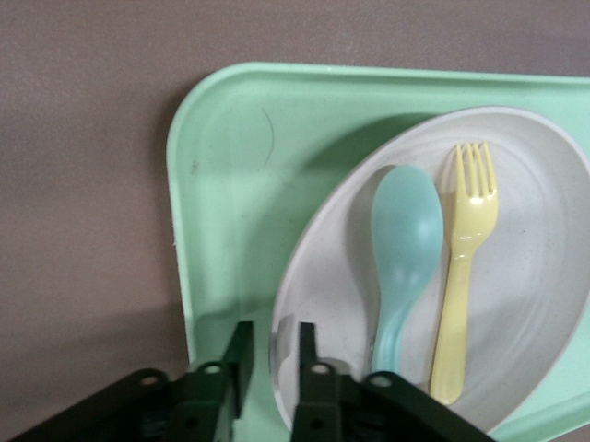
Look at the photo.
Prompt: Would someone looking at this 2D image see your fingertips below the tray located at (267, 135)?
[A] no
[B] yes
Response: B

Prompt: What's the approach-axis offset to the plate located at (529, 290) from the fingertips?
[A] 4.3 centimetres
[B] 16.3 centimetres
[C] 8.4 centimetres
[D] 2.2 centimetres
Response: A

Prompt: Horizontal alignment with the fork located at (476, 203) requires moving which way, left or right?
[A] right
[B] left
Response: A

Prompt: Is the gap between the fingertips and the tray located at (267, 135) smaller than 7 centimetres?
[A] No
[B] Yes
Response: A

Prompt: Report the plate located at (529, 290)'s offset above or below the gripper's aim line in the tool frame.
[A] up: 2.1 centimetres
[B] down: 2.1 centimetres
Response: A

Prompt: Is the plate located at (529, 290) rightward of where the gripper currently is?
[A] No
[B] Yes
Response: B

